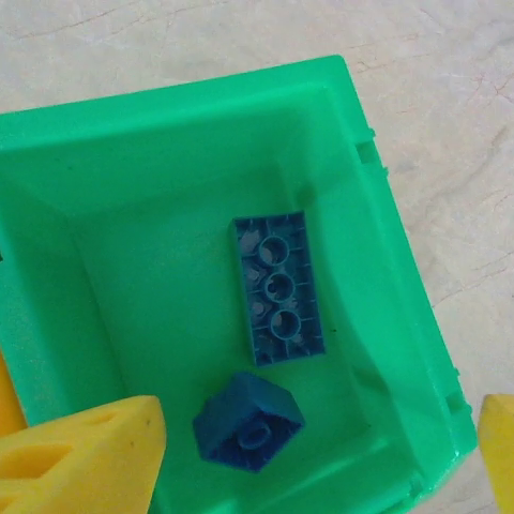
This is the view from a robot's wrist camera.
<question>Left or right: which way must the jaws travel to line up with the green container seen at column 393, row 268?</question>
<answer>Right.</answer>
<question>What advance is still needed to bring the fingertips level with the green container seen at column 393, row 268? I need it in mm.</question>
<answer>60 millimetres.</answer>
